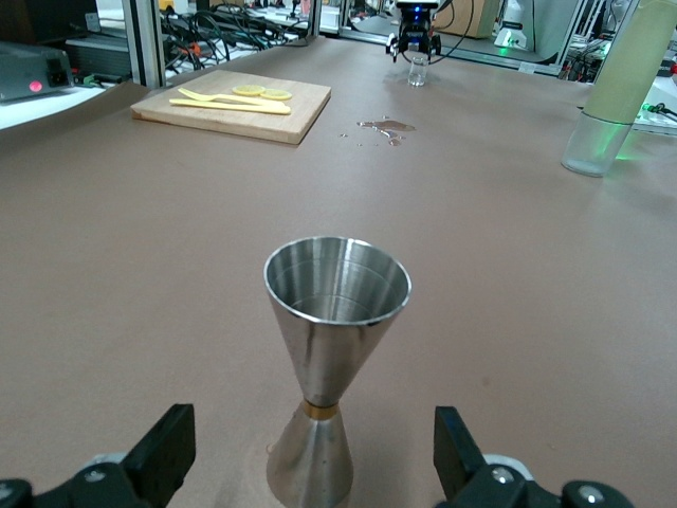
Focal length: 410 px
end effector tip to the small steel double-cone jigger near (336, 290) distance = 5.1 cm
